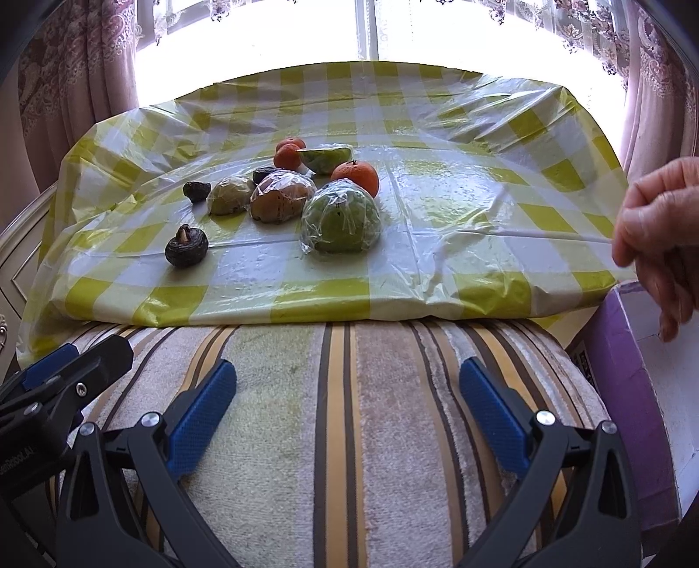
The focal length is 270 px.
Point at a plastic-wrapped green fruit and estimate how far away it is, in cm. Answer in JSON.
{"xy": [340, 219], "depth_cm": 17.8}
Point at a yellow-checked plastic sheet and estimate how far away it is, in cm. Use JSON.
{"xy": [503, 184], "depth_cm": 27.8}
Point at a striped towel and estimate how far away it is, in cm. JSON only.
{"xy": [348, 452], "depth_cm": 8.7}
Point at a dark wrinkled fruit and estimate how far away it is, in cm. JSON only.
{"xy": [188, 247], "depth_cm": 18.6}
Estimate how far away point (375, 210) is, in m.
0.192
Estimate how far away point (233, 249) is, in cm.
20.7
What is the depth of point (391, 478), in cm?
7.7
